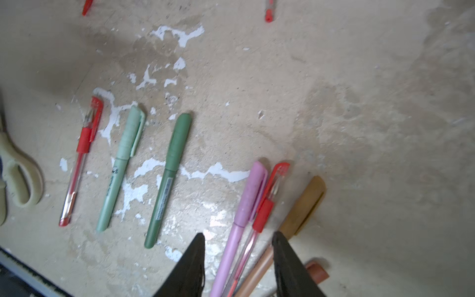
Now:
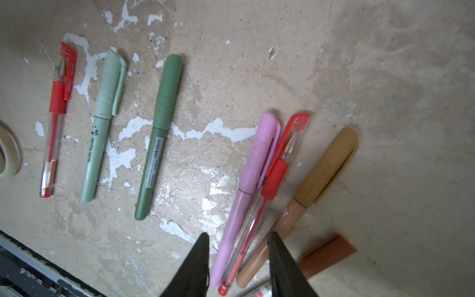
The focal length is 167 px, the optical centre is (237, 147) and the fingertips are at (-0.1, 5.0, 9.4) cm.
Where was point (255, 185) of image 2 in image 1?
[247, 219]
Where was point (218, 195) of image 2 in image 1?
[217, 227]
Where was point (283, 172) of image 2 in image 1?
[269, 209]
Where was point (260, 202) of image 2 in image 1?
[251, 234]
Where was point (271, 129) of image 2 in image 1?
[260, 174]
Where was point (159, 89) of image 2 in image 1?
[171, 139]
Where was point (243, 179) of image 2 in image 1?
[237, 215]
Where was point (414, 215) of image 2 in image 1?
[373, 247]
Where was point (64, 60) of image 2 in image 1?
[93, 110]
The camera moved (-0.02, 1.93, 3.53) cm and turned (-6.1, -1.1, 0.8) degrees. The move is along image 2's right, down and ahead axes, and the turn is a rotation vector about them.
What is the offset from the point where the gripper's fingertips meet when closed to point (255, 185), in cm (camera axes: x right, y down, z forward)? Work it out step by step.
Same point in image 1: (247, 219)
Lens distortion: small, but non-square pixels can throw off triangulation
Depth ≈ 12.6 cm
Right of the camera ≈ 1.4 cm
Down from the camera ≈ 2.7 cm
From the fingertips = (right, down, depth) - fingertips = (1.4, 2.7, 12.6) - (-0.1, 5.0, 9.4) = (1.5, -2.3, 3.2) cm
Is that point where the fingertips would close? no
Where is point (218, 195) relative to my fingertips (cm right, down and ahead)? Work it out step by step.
Same point in image 1: (217, 227)
Lens distortion: small, but non-square pixels can throw off triangulation
Depth ≈ 14.2 cm
Right of the camera ≈ -1.6 cm
Down from the camera ≈ 3.9 cm
From the fingertips = (right, down, depth) - fingertips = (-1.6, 3.9, 14.2) - (-0.1, 5.0, 9.4) = (-1.5, -1.1, 4.8) cm
Is that point where the fingertips would close? no
